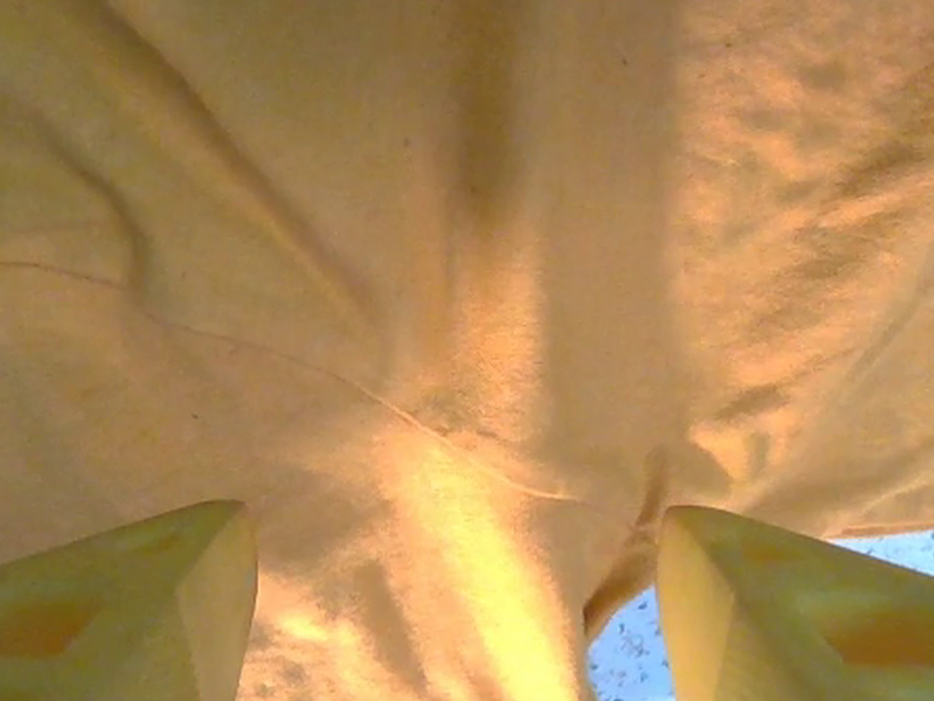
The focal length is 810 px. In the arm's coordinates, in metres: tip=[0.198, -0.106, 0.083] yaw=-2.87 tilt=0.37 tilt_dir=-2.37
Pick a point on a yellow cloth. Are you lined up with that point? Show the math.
Yellow cloth: at (464, 163)
Where the gripper would land: (335, 319)
Error right in the picture ≈ 0.027 m
Error up in the picture ≈ 0.030 m
Picture right, in the arm's axes = (cos(yaw), sin(yaw)) = (cos(-2.87), sin(-2.87)) = (-0.963, -0.268)
Picture up, in the arm's axes = (-sin(yaw), cos(yaw)) = (0.268, -0.963)
Move = error right × picture right + error up × picture up = 0.027 × (-0.963, -0.268) + 0.030 × (0.268, -0.963) = (-0.018, -0.036) m
Target = tip + move = (0.198, -0.106) + (-0.018, -0.036) = (0.180, -0.142) m
Length of the move = √((-0.018)² + (-0.036)²) = 0.040 m
Lined up (within 0.02 m)? 0.040 ≥ 0.02, so no
